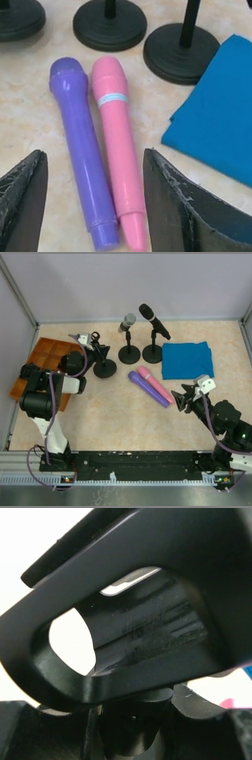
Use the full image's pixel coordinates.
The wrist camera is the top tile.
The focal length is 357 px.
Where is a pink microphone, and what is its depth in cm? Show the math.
Position in the image: (118, 146)
Endpoints: (107, 157), (135, 153)
Apparent size = √((135 - 107)² + (157 - 153)²) = 28 px
Actual size ≈ 3.0 cm
Distance from the camera = focal length × actual size / apparent size = 357 × 3.0 / 28 = 38.2 cm
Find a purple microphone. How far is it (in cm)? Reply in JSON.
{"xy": [81, 146], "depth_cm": 38.6}
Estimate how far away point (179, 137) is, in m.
0.417
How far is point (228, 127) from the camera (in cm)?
42.0
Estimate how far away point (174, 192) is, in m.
0.097
